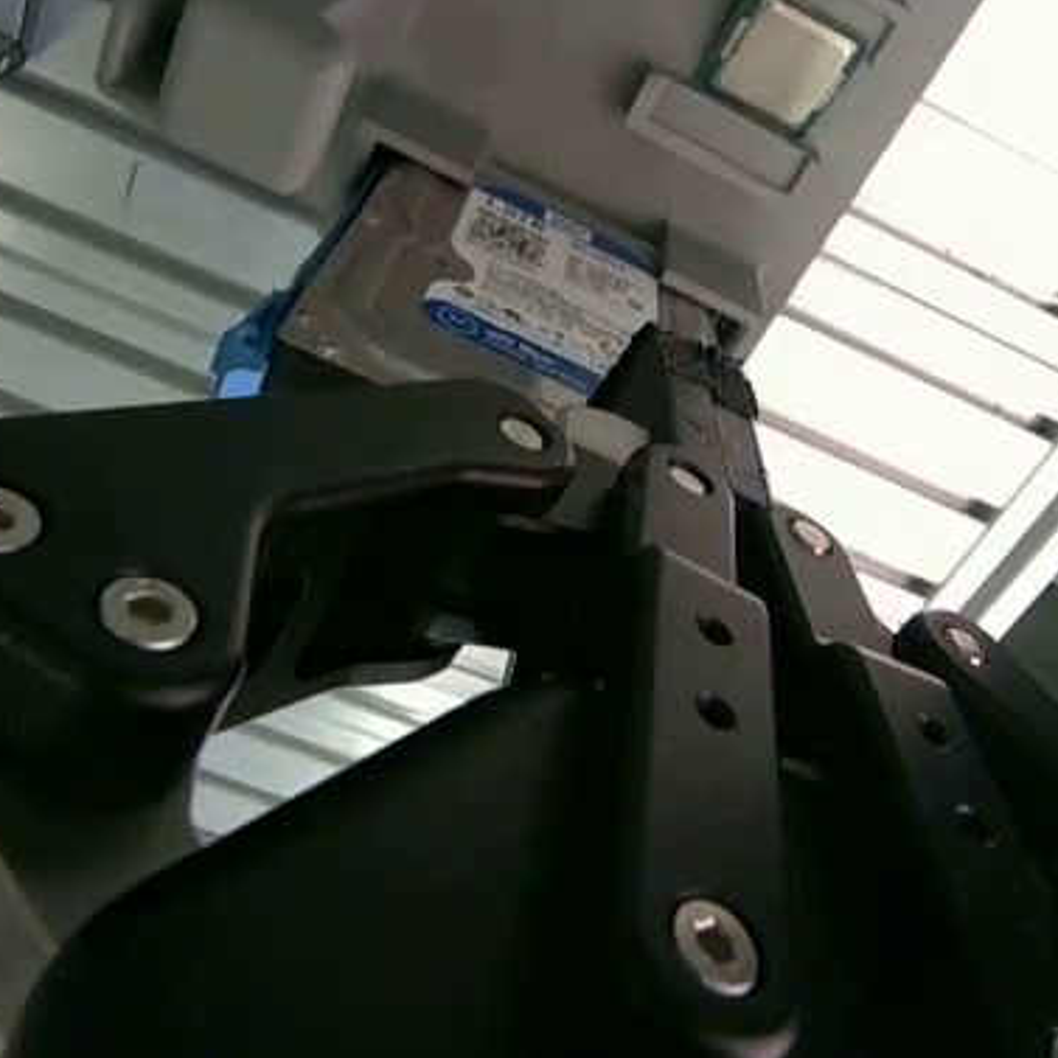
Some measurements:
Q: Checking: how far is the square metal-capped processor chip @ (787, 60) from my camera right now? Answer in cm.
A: 31.4 cm
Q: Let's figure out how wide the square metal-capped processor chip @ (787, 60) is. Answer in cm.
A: 3.5 cm
